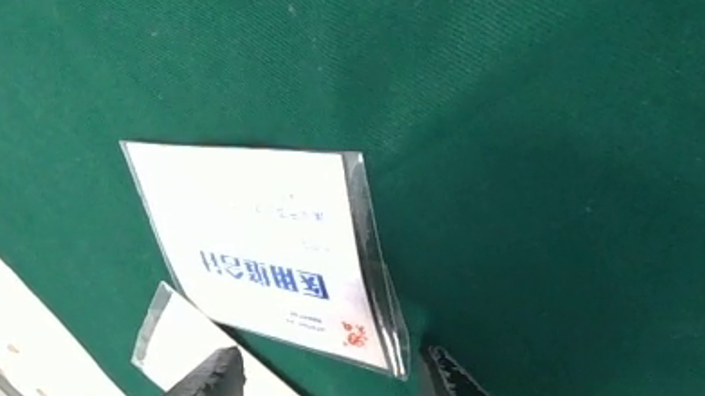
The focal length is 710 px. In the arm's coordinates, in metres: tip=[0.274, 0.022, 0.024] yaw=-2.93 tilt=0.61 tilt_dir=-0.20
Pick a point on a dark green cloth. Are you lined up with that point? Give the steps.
Dark green cloth: pixel (617, 44)
Spot straight below the gripper: (354, 335)
Gap right in the image ≈ 0.042 m
Gap up in the image ≈ 0.073 m
Image right, in the arm's axes = (cos(yaw), sin(yaw)) = (cos(-2.93), sin(-2.93)) = (-0.978, -0.210)
Image up, in the arm's axes = (-sin(yaw), cos(yaw)) = (0.210, -0.978)
Move = gap right × image right + gap up × image up = 0.042 × (-0.978, -0.210) + 0.073 × (0.210, -0.978) = (-0.026, -0.080) m
Goal = tip + move = (0.274, 0.022) + (-0.026, -0.080) = (0.248, -0.058) m
Distance to move = √((-0.026)² + (-0.080)²) = 0.084 m
Lined up (within 0.02 m)? 0.084 ≥ 0.02, so no
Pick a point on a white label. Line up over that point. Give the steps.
White label: pixel (253, 224)
Spot straight below the gripper: (354, 335)
Gap right in the image ≈ -0.026 m
Gap up in the image ≈ 0.020 m
Image right, in the arm's axes = (cos(yaw), sin(yaw)) = (cos(-2.93), sin(-2.93)) = (-0.978, -0.210)
Image up, in the arm's axes = (-sin(yaw), cos(yaw)) = (0.210, -0.978)
Move = gap right × image right + gap up × image up = -0.026 × (-0.978, -0.210) + 0.020 × (0.210, -0.978) = (0.030, -0.014) m
Goal = tip + move = (0.274, 0.022) + (0.030, -0.014) = (0.304, 0.008) m
Distance to move = √(0.030² + (-0.014)²) = 0.033 m
Lined up before moving (within 0.02 m)? 0.033 ≥ 0.02, so no
